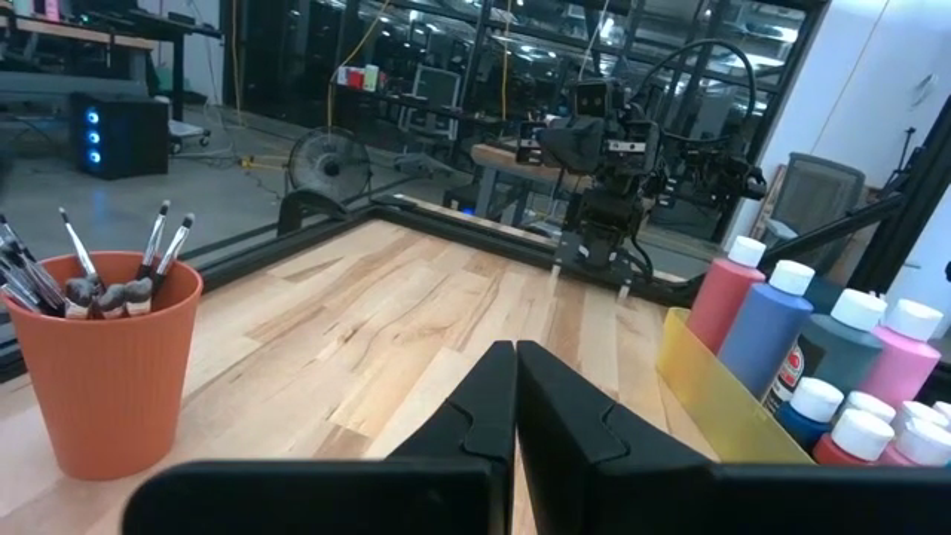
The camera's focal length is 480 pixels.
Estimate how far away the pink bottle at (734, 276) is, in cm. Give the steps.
Physical size ≈ 10.7 cm
Endpoints: (697, 335), (757, 241)
Size in the image = √((757 - 697)² + (335 - 241)²) = 112 px
Distance from the camera = focal length × physical size / size in the image = 480 × 10.7 / 112 = 45.9 cm
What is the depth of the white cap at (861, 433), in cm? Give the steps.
Physical size ≈ 2.9 cm
Endpoints: (848, 454), (873, 417)
Size in the image = √((873 - 848)² + (454 - 417)²) = 45 px
Distance from the camera = focal length × physical size / size in the image = 480 × 2.9 / 45 = 30.9 cm
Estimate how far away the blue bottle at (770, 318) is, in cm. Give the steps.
Physical size ≈ 11.0 cm
Endpoints: (737, 378), (801, 264)
Size in the image = √((801 - 737)² + (378 - 264)²) = 131 px
Distance from the camera = focal length × physical size / size in the image = 480 × 11.0 / 131 = 40.3 cm
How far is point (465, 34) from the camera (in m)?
4.404
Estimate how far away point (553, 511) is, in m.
0.078
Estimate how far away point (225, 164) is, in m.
3.881
